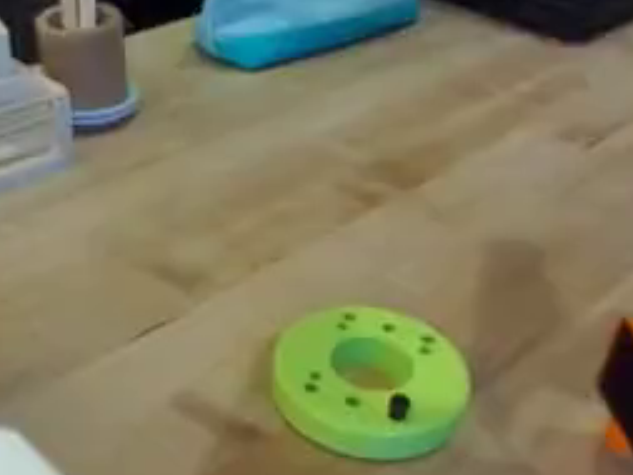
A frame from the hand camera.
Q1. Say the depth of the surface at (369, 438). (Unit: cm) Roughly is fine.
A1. roughly 39 centimetres

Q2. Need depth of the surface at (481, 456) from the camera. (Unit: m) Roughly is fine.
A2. roughly 0.41 metres

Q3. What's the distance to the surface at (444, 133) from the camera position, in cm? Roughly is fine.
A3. roughly 67 centimetres

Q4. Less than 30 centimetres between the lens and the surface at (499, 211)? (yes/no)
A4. no

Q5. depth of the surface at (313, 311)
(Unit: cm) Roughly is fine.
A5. roughly 48 centimetres

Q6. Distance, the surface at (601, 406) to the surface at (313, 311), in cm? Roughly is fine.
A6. roughly 14 centimetres

